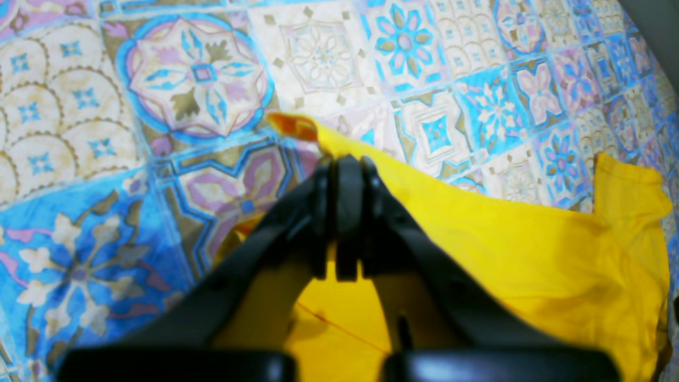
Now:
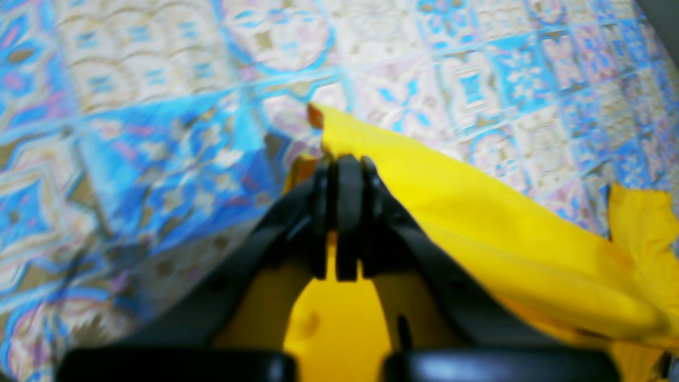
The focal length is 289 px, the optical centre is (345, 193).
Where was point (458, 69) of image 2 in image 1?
[421, 113]
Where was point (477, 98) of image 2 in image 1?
[442, 144]
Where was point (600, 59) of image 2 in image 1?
[582, 84]
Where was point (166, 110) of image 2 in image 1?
[52, 204]
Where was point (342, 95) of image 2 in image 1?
[281, 159]
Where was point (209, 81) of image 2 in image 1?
[109, 160]
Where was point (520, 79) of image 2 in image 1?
[492, 117]
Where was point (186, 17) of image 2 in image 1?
[85, 84]
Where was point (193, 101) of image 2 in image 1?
[87, 187]
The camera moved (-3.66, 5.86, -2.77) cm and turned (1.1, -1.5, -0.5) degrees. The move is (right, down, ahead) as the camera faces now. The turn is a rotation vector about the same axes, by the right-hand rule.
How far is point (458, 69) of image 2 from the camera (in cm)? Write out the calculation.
In image 1: (421, 113)
Lens distortion: small
Corrected for the turn = (421, 113) rotated by (-1.1, 1.5, 0.5) degrees = (429, 119)
Parallax in y = 119 − 69 = 50 px
Pixels from centre = 119 − 193 = -74 px
Depth = (focal length × move down − pixels from centre × move ahead) ÷ parallax = (289 × 5.86 − (-74) × (-2.77)) ÷ 50 = (1693.54 − 204.98) ÷ 50 = 1488.56 ÷ 50 = 29.8 cm
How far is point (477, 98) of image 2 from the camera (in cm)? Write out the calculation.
In image 1: (442, 144)
Lens distortion: small
Corrected for the turn = (442, 144) rotated by (-1.1, 1.5, 0.5) degrees = (451, 150)
Parallax in y = 150 − 98 = 52 px
Pixels from centre = 150 − 193 = -43 px
Depth = (focal length × move down − pixels from centre × move ahead) ÷ parallax = (289 × 5.86 − (-43) × (-2.77)) ÷ 52 = (1693.54 − 119.11) ÷ 52 = 1574.43 ÷ 52 = 30.3 cm
